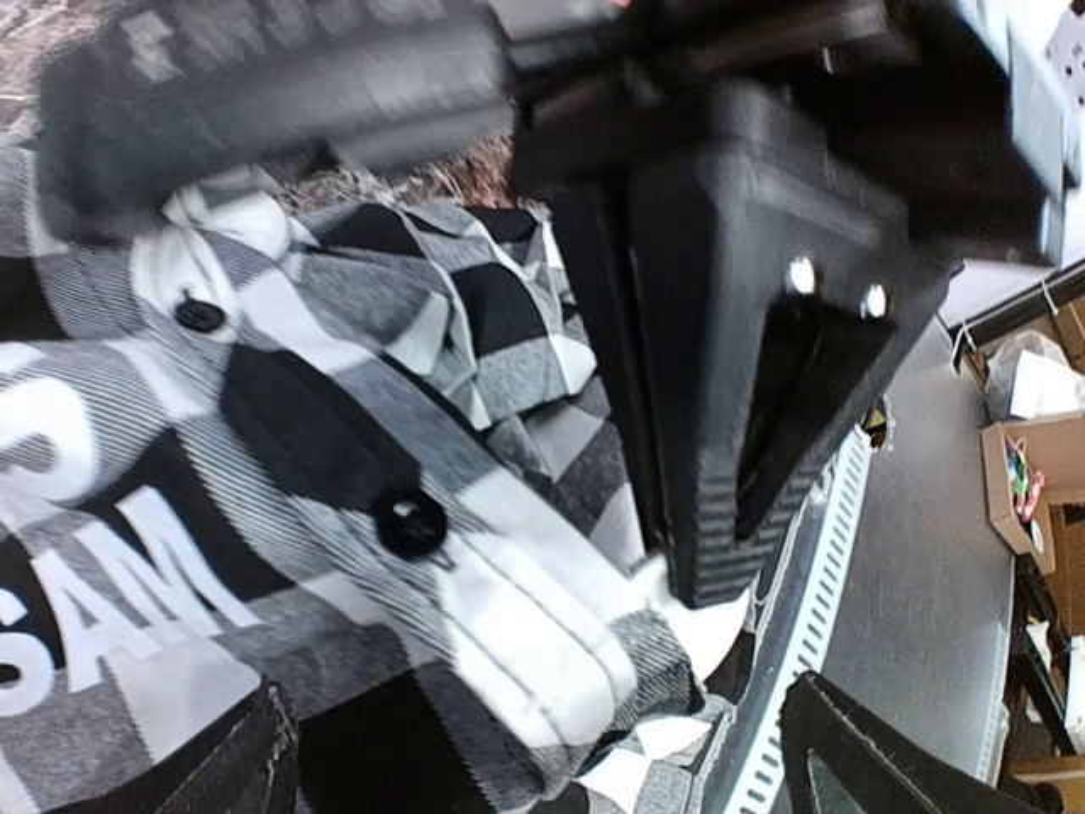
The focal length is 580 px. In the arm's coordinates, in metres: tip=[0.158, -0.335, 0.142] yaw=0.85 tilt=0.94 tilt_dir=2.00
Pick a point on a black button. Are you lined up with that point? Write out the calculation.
Black button: at (412, 524)
Where the gripper would land if lowered straight down: (542, 718)
Gap right in the image ≈ -0.026 m
Gap up in the image ≈ 0.032 m
Image right, in the arm's axes = (cos(yaw), sin(yaw)) = (cos(0.85), sin(0.85)) = (0.660, 0.751)
Image up, in the arm's axes = (-sin(yaw), cos(yaw)) = (-0.751, 0.660)
Move = gap right * image right + gap up * image up = -0.026 * (0.660, 0.751) + 0.032 * (-0.751, 0.660) = (-0.041, 0.002) m
Target = tip + move = (0.158, -0.335) + (-0.041, 0.002) = (0.117, -0.333) m
Distance to move = sqrt((-0.041)^2 + 0.002^2) = 0.041 m
Lined up (within 0.02 m)? 0.041 >= 0.02, so no
